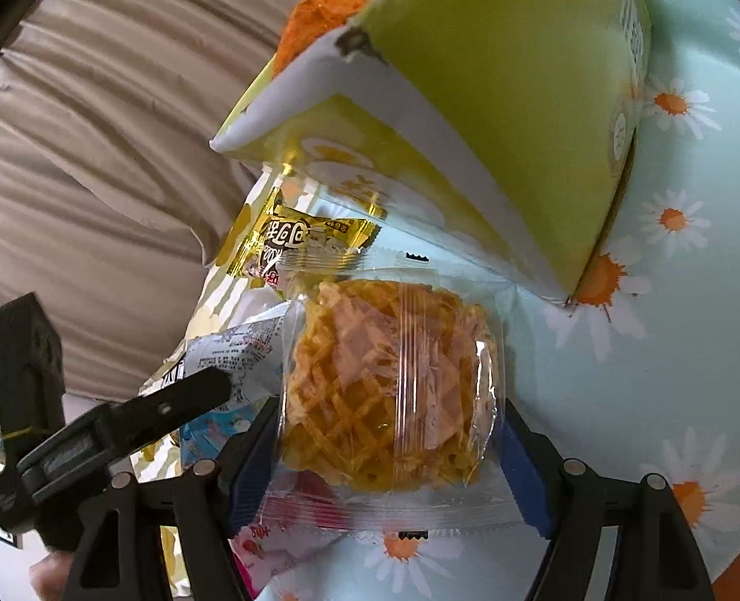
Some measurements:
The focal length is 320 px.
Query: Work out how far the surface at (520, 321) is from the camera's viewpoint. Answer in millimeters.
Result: 132mm
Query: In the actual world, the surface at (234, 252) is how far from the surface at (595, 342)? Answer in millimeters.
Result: 1149mm
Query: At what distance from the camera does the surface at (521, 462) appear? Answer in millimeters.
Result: 75mm
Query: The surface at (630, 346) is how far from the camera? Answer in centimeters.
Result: 9.5cm
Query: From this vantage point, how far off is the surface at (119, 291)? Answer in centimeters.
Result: 115.1cm
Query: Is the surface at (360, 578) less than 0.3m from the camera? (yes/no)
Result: yes
